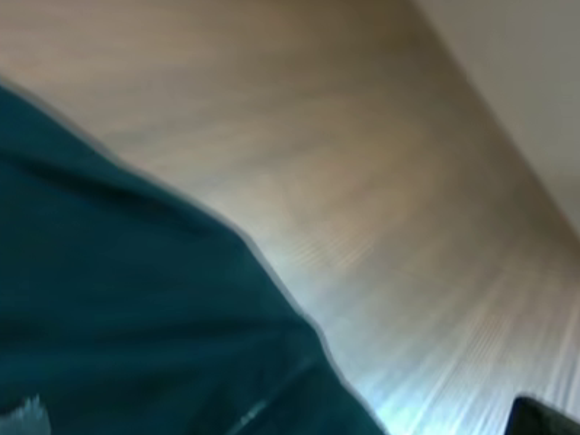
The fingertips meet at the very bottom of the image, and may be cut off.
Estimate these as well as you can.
Q1. how far to the black garment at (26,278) from the fingertips
Report lengths in centimetres. Return JSON.
A1. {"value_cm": 18.4}

